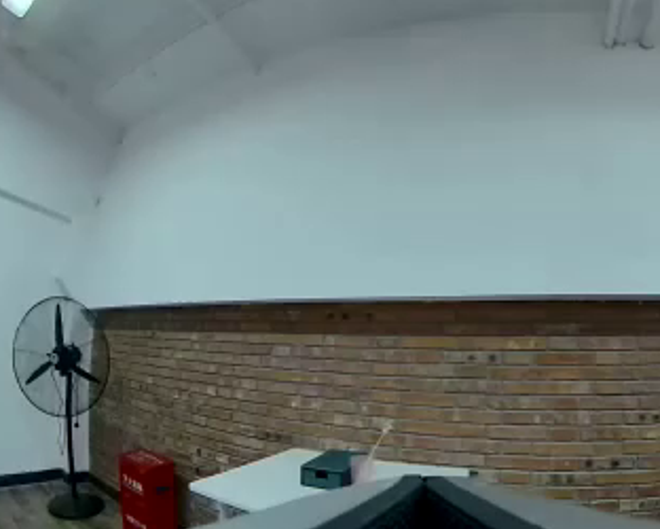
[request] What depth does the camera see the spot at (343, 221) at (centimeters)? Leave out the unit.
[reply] 140.4
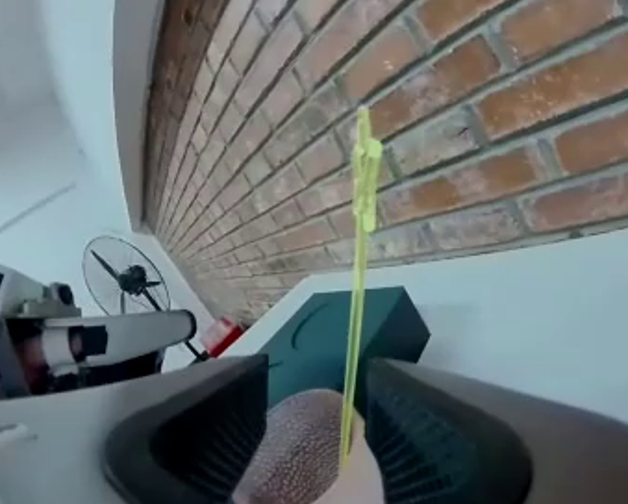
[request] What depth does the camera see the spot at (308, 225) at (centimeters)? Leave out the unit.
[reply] 56.2
